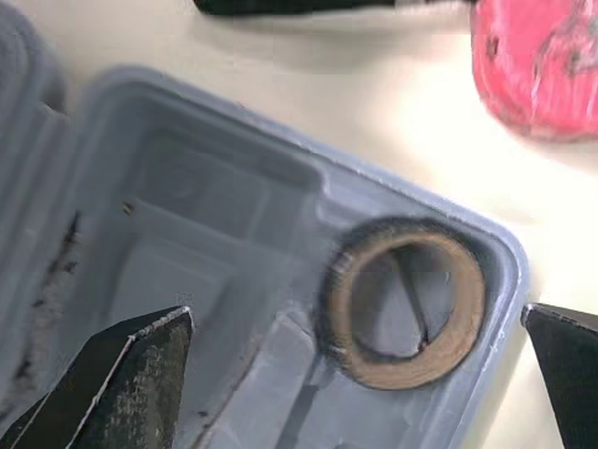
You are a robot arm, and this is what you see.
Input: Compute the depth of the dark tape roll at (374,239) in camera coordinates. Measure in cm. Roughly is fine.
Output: 12 centimeters.
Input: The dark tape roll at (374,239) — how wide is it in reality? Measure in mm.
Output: 41 millimeters.
